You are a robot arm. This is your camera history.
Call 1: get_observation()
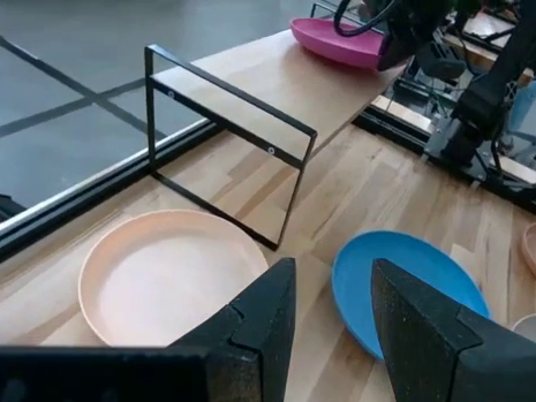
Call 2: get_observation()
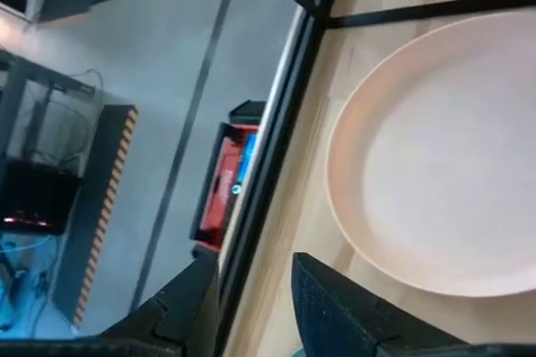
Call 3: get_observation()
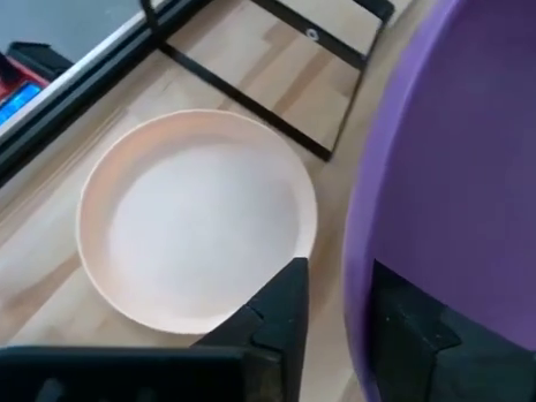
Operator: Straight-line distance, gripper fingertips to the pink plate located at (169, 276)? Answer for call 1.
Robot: approximately 13.1 inches
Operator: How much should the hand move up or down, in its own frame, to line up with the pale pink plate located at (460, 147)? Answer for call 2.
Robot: up 0.3 inches
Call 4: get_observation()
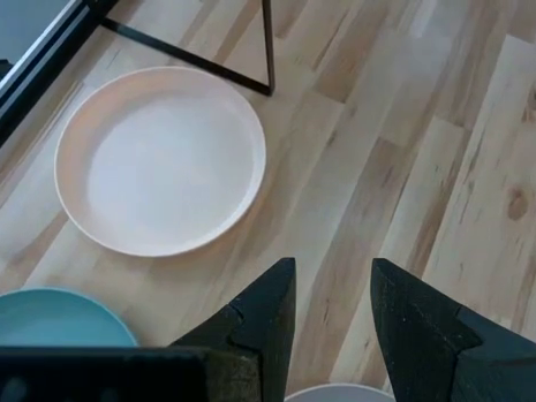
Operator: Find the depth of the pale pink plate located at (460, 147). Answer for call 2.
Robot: approximately 10.0 inches
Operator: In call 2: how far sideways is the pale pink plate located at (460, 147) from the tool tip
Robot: right 6.0 inches
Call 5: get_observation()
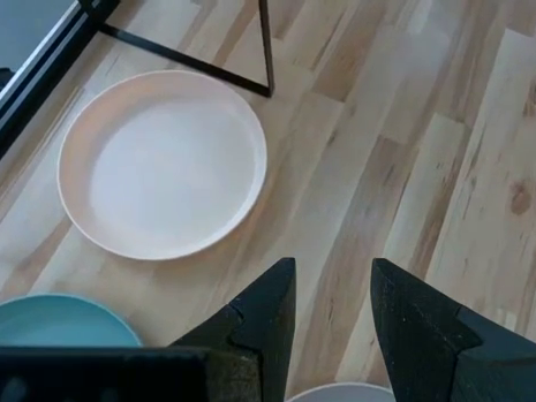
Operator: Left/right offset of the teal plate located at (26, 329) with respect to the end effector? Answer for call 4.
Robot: left 9.4 inches
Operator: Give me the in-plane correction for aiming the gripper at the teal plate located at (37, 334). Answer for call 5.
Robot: left 9.1 inches, down 5.7 inches
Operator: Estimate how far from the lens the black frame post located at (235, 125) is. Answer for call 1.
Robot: approximately 15.1 inches
